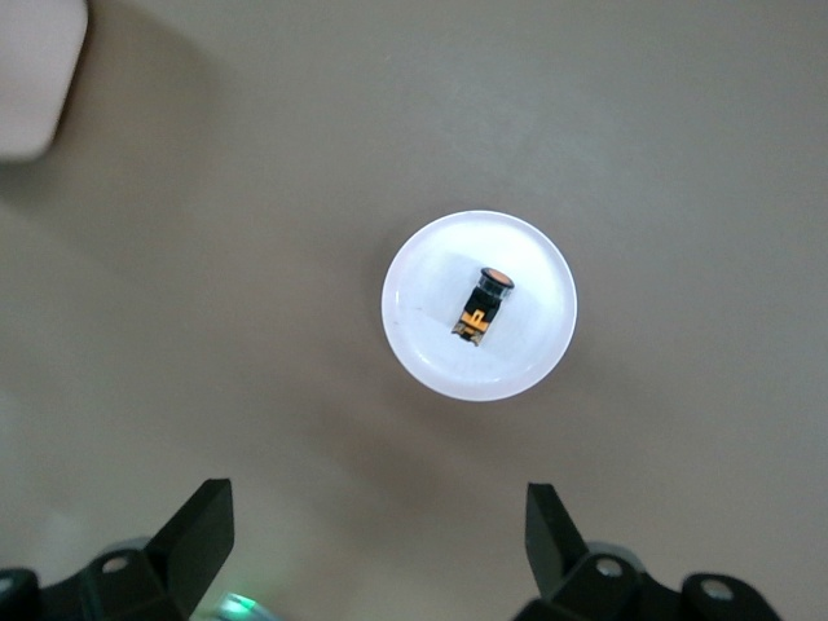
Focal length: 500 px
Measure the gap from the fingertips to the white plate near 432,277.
About 13.6 inches
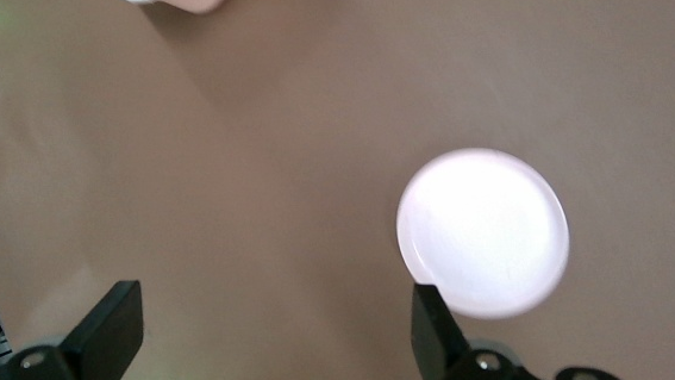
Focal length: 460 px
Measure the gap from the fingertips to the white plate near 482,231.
About 17.1 inches
